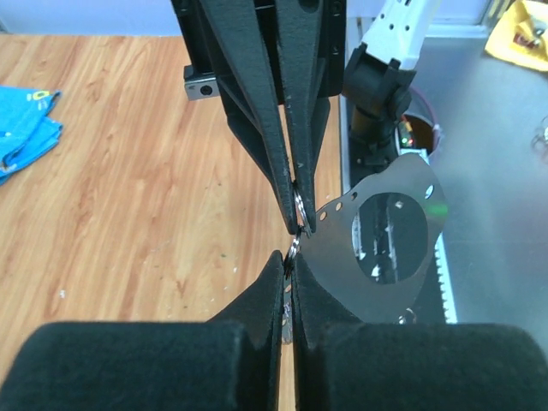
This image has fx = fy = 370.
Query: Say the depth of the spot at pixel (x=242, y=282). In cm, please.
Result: About 46.8cm
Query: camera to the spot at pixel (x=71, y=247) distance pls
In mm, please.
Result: About 507mm
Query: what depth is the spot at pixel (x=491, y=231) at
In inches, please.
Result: About 19.0in
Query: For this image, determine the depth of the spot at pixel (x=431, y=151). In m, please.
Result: About 0.559m
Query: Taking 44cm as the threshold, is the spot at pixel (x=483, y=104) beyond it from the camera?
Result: Yes
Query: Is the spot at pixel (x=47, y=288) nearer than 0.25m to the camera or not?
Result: No
